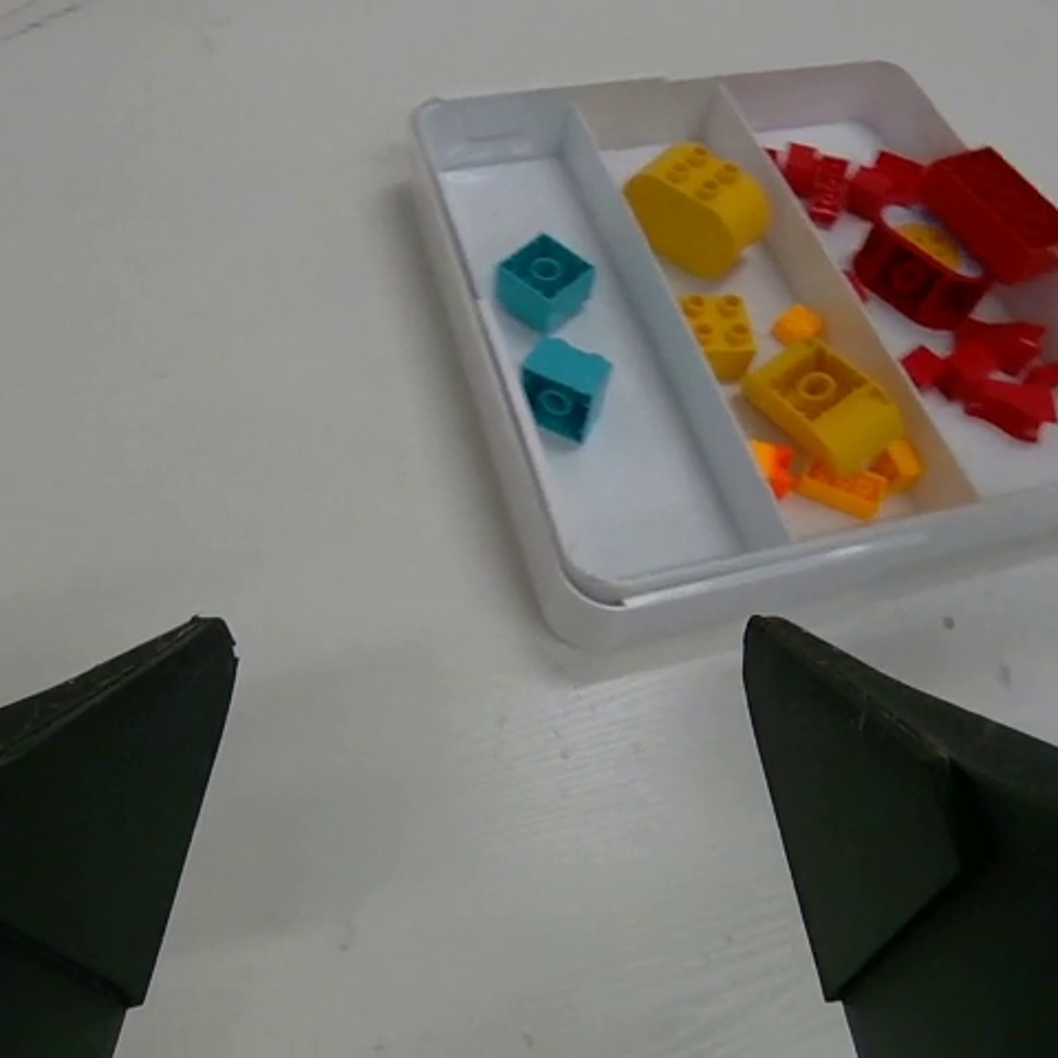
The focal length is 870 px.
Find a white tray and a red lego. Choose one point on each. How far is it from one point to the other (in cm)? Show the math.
White tray: at (653, 527), depth ≈ 33.7 cm
Red lego: at (1017, 232), depth ≈ 36.4 cm
Offset across the image ≈ 20.4 cm
Depth offset = 36.4 − 33.7 = 2.7 cm
Total distance = √(offset across the image² + depth offset²) = √(20.4² + 2.7²) = 20.6 cm
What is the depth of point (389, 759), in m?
0.296
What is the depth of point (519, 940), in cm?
27.1
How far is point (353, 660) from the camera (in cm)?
31.1
